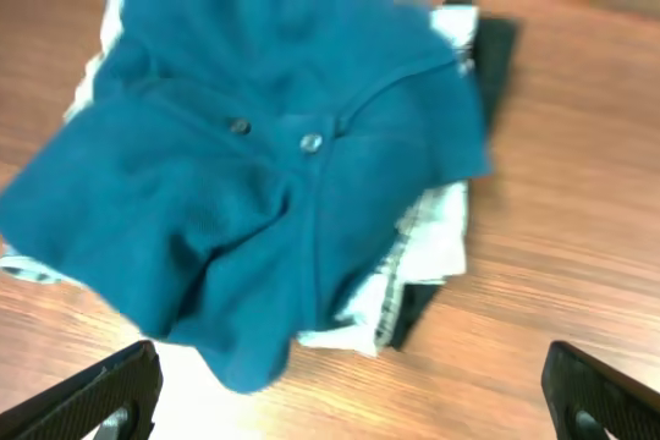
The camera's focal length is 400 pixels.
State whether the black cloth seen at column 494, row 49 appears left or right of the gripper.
right
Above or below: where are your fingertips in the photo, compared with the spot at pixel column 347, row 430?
above
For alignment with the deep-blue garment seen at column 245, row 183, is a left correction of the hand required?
yes
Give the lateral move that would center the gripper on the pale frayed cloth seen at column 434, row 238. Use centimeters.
right 5.0 centimeters
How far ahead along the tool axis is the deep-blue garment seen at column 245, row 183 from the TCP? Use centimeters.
12.6 centimeters
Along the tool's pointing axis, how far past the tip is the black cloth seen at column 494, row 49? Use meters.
0.235 meters
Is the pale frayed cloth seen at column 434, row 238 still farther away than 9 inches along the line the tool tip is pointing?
no
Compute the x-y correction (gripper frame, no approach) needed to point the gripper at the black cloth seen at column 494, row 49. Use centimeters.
right 9.9 centimeters, up 5.8 centimeters
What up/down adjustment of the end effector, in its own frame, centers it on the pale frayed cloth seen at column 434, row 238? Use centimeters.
down 4.6 centimeters
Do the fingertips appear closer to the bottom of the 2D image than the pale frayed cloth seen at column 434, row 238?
yes
